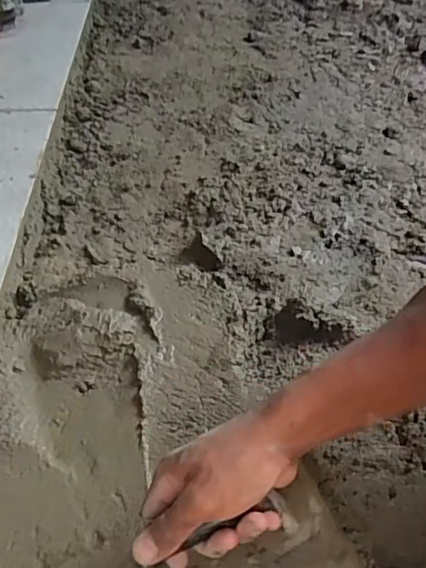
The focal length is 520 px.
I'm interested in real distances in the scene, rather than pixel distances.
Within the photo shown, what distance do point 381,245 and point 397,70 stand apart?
1.657 feet

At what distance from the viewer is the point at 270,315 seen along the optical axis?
25.18 inches

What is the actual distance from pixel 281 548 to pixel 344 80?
2.906 ft

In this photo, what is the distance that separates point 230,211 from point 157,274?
0.166 meters

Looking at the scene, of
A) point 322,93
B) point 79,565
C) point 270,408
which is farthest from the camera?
point 322,93

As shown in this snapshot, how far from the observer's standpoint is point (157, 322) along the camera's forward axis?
0.610m

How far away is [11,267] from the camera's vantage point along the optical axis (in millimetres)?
704

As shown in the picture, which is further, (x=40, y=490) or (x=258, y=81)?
(x=258, y=81)

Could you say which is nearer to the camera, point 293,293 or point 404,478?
point 404,478

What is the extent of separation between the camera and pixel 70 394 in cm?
57.0

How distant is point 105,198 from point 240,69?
41.2 cm

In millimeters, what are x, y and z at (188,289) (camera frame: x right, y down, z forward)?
(-31, 9, 645)

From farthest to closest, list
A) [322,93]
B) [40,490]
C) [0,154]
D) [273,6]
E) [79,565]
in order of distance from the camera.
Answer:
[273,6], [322,93], [0,154], [40,490], [79,565]

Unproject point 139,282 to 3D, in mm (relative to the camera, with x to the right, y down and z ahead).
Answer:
(-91, 0, 651)

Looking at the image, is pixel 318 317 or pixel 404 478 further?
pixel 318 317

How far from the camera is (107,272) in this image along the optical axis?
0.665 metres

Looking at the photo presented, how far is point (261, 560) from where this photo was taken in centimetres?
38.9

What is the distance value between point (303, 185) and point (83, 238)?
347 millimetres

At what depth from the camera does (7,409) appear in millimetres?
558

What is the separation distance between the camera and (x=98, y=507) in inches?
18.88

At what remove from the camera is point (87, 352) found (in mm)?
587

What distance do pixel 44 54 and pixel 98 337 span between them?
73.7 centimetres

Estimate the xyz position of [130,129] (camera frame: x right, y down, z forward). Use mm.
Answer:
(-147, -270, 950)
